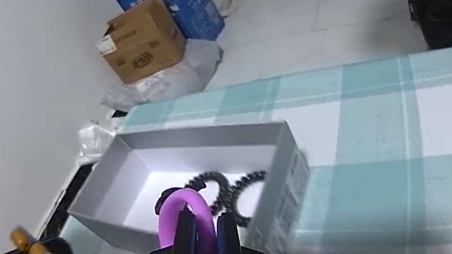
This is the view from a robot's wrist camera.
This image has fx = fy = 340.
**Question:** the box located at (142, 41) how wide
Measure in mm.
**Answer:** It measures about 288 mm.

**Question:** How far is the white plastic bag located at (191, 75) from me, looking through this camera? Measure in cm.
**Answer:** I'd estimate 118.7 cm.

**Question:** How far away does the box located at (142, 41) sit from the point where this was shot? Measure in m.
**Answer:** 1.152 m from the camera.

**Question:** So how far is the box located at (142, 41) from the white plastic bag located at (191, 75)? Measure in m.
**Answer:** roughly 0.215 m

